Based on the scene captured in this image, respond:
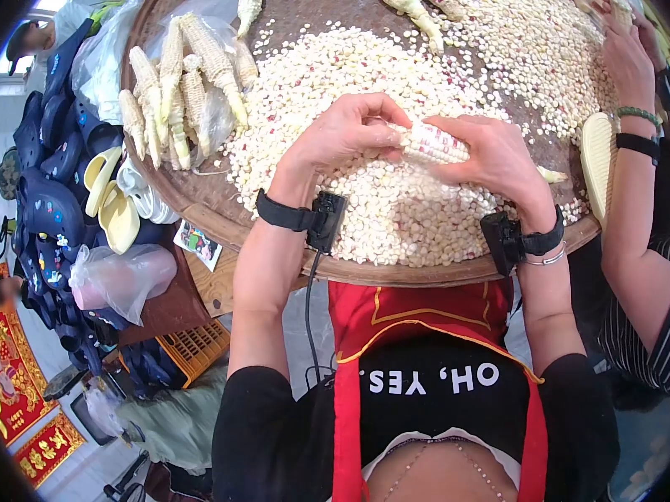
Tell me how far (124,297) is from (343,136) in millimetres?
406

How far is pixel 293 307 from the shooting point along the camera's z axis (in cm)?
114.5

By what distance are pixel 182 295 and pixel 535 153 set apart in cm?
68.5

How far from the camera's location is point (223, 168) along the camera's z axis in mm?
376

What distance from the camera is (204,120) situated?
0.308 meters

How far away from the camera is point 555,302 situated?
0.701 ft

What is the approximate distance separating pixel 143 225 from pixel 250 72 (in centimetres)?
37.1

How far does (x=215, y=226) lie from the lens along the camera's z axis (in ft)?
1.112

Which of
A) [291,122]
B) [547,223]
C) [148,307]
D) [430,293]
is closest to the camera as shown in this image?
[547,223]

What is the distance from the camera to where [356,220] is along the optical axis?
321 mm

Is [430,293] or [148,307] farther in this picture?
[148,307]

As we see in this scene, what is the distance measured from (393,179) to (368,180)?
3.1 cm

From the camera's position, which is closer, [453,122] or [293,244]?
[453,122]

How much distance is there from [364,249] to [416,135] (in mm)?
160

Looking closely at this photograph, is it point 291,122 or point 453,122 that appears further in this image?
point 291,122

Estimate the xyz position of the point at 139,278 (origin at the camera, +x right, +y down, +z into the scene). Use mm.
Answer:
(-339, 50, 348)

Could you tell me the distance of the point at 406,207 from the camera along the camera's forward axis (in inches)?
11.65

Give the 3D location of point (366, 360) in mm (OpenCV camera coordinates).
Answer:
(31, 108, 235)

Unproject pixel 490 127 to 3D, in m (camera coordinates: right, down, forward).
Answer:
(0.142, -0.113, 0.184)

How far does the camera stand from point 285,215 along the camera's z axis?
0.836 ft

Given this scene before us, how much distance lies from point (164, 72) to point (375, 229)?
1.247ft

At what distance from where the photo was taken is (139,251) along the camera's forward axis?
381 millimetres

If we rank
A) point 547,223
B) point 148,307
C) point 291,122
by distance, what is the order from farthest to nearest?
1. point 148,307
2. point 291,122
3. point 547,223
